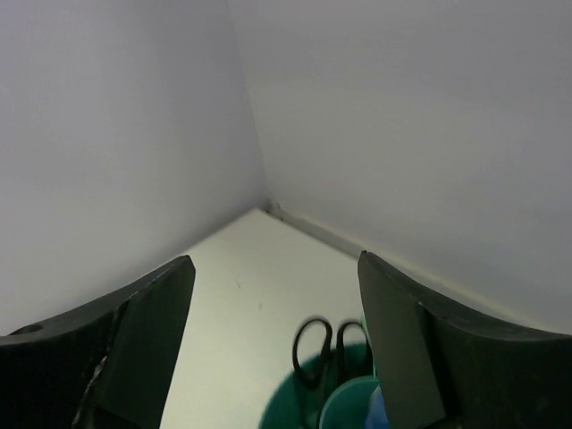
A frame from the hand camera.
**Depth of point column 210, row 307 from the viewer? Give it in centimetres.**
44.8 cm

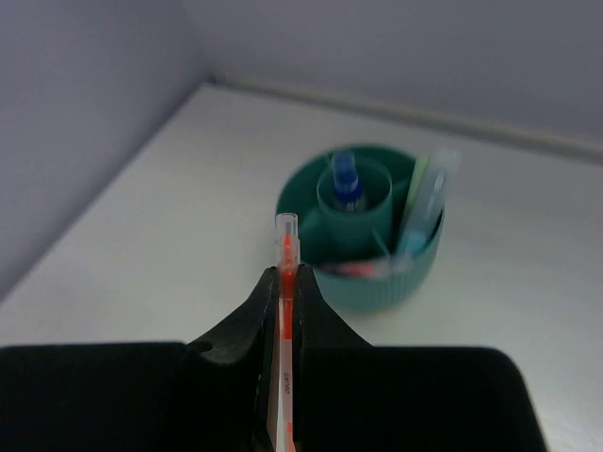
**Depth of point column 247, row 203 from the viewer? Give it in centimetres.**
45.6 cm

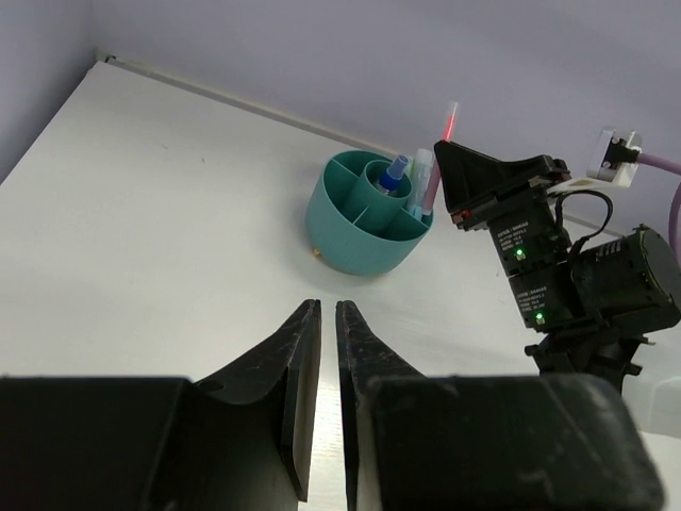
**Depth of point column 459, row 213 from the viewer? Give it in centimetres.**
39.7 cm

